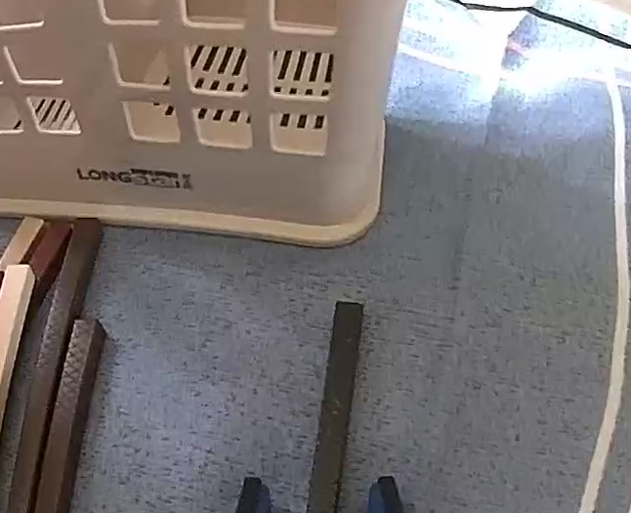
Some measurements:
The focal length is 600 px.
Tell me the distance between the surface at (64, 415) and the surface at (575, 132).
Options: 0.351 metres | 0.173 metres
0.173 metres
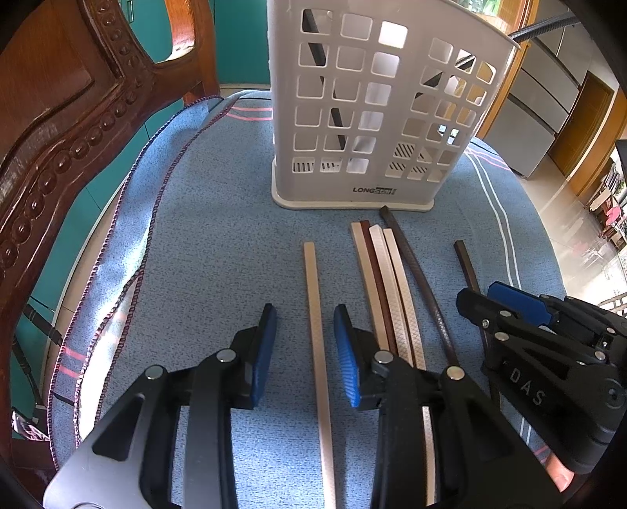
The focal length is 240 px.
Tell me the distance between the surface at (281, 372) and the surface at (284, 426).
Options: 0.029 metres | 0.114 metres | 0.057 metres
0.029 metres
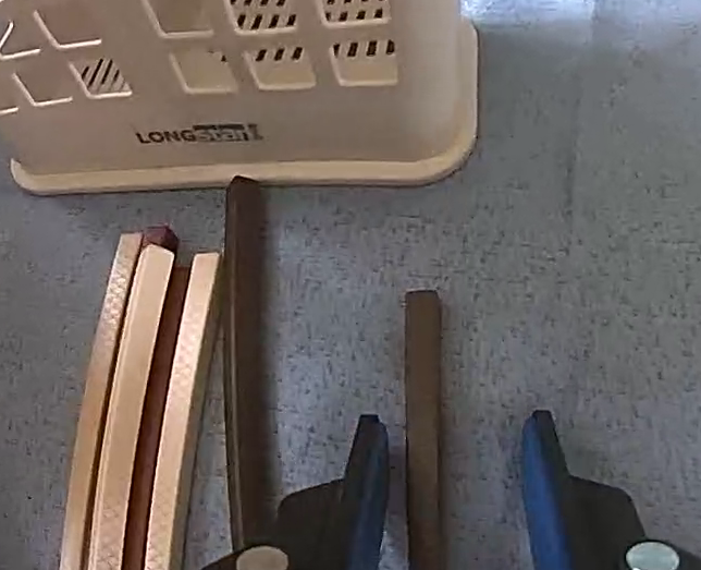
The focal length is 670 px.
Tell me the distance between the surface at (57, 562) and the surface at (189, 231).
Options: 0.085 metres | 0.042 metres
0.085 metres
